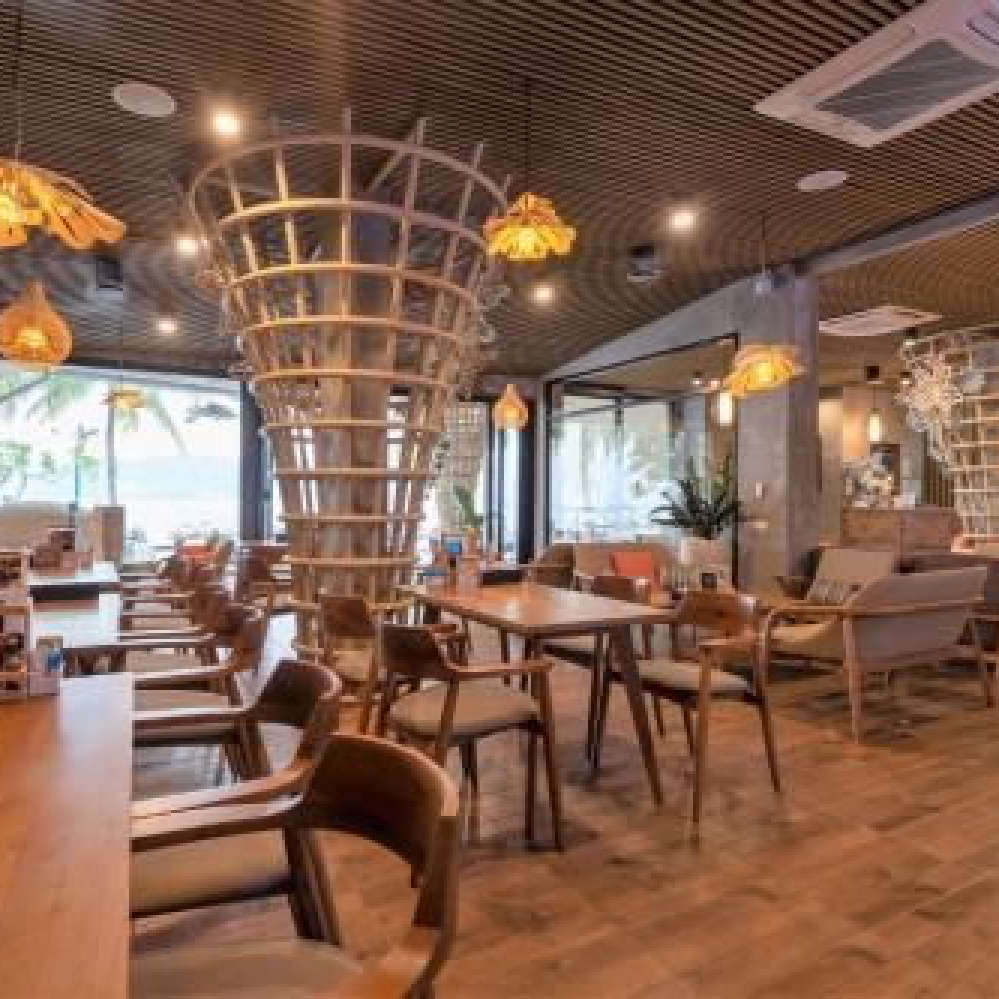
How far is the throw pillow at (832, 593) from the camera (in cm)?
527.0
